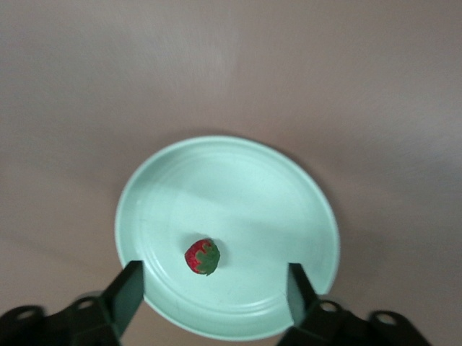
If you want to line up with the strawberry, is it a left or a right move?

left

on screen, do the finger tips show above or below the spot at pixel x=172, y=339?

above

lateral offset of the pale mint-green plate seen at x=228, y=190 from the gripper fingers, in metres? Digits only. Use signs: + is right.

0.006

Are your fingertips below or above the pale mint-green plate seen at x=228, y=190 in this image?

below

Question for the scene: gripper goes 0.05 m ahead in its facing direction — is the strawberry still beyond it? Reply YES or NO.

YES

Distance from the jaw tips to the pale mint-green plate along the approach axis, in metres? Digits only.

0.093

